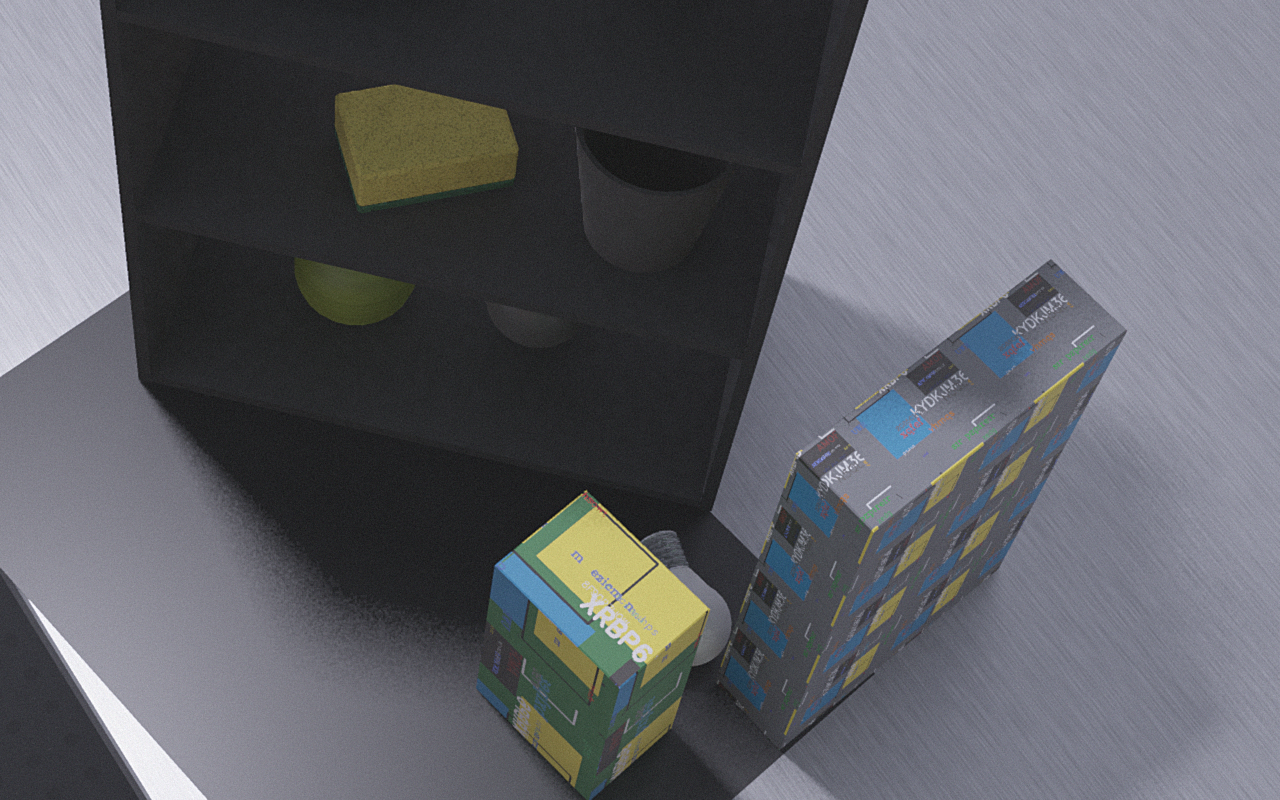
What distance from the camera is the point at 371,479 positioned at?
155.0 centimetres

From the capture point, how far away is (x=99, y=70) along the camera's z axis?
5.492 ft

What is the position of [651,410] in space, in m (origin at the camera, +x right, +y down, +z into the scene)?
(0.007, 0.006, 1.587)

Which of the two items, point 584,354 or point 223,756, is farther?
point 584,354

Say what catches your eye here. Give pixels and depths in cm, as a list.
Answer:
- box [588,644]: 133.4 cm

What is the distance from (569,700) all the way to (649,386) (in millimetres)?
271

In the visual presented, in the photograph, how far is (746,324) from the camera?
141.6 centimetres

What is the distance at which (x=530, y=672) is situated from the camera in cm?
140.8

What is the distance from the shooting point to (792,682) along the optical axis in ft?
4.677

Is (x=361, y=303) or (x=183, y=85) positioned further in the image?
(x=361, y=303)

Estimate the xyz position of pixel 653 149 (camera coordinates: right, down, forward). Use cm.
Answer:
(0.7, -13.9, 143.4)

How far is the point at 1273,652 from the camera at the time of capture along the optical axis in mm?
1564

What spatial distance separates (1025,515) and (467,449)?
33.6 centimetres

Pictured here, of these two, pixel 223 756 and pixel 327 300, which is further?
pixel 327 300

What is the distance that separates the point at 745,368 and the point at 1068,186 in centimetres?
39.5

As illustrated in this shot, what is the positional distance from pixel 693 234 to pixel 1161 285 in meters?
0.424

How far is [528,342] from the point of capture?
5.144 feet

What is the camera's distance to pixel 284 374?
157.0 cm
